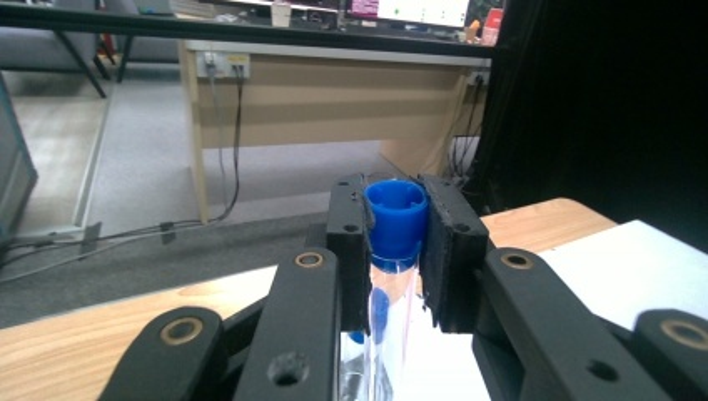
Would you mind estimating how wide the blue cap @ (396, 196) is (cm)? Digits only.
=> 1.3
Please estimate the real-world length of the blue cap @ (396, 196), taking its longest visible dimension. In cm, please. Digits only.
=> 2.6
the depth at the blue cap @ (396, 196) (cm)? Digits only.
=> 10.6
